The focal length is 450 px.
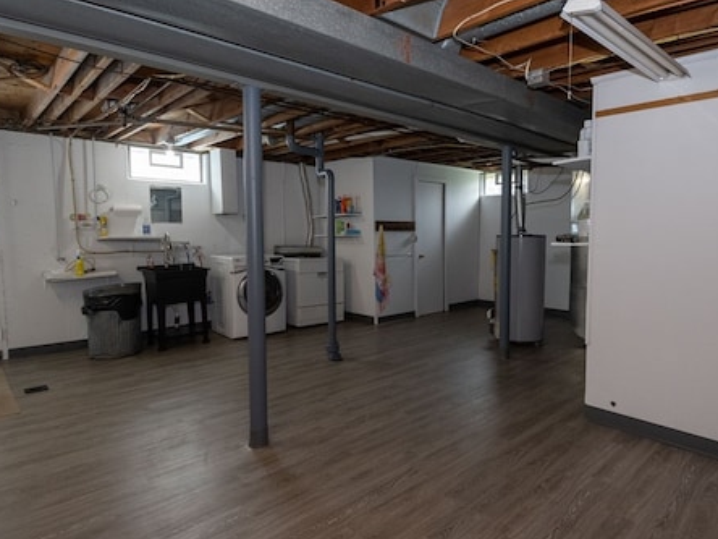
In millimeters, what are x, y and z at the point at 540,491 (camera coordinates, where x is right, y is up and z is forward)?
(985, -1187, 2375)

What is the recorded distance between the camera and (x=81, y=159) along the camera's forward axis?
5.45m

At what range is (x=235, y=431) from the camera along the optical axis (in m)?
3.20

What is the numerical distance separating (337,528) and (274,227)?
528 centimetres

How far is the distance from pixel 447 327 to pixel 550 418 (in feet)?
9.89

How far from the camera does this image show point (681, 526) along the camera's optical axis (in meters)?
2.04

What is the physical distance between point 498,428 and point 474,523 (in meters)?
1.07

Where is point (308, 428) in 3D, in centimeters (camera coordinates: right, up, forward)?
(-34, -110, 321)

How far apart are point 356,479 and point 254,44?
2.32 meters

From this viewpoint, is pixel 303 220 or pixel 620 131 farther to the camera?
pixel 303 220

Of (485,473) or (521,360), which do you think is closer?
(485,473)

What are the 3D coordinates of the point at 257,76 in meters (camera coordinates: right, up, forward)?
(-0.56, 1.09, 2.52)

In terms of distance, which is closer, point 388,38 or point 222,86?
point 388,38

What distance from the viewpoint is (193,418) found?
344 cm

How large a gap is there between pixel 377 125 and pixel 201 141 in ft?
7.67

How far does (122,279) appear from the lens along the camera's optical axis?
5.77 meters

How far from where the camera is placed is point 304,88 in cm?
266

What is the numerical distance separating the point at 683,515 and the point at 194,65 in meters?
3.36

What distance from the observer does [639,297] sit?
289 centimetres

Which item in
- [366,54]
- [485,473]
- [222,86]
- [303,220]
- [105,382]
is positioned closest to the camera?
[366,54]

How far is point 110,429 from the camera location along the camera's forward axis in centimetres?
329

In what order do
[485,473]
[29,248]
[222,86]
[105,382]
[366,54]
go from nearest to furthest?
[366,54] < [485,473] < [222,86] < [105,382] < [29,248]

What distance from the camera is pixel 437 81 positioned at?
2.51 meters
